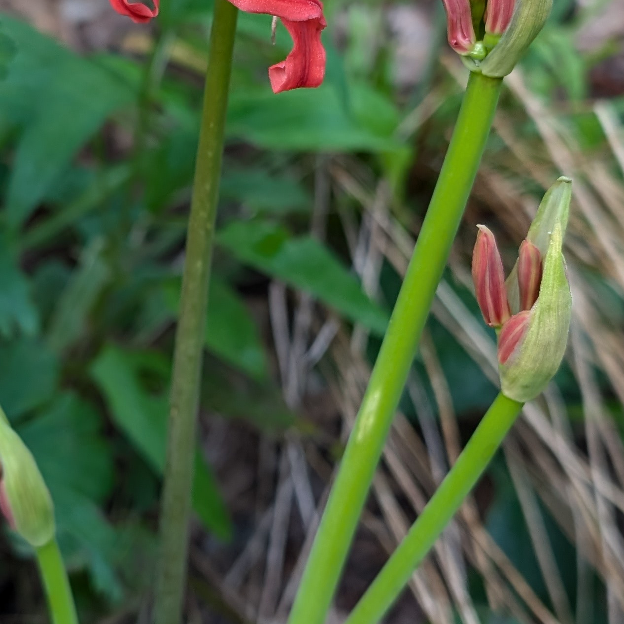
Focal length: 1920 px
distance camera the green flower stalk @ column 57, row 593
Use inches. roughly 14.4 inches
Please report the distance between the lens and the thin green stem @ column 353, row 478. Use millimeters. roughly 355 millimeters
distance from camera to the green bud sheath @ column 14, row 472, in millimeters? roughly 352 millimeters
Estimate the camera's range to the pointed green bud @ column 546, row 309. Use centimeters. roughly 32.8 centimeters
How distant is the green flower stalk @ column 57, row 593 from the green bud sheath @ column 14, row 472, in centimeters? roughly 2.9 centimeters
